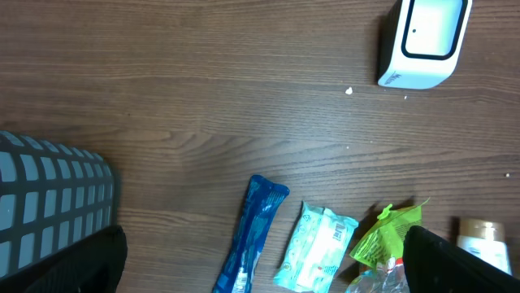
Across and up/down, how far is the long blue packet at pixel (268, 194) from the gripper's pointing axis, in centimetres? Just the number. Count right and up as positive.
1.0, -15.4
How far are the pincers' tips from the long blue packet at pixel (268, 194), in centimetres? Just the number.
28.4
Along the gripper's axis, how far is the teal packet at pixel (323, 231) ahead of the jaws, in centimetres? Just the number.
21.2
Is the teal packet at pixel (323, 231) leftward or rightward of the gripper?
right
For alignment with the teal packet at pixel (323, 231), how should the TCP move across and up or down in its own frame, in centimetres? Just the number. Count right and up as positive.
8.8, -19.9
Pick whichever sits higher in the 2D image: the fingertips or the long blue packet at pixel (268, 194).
the long blue packet at pixel (268, 194)
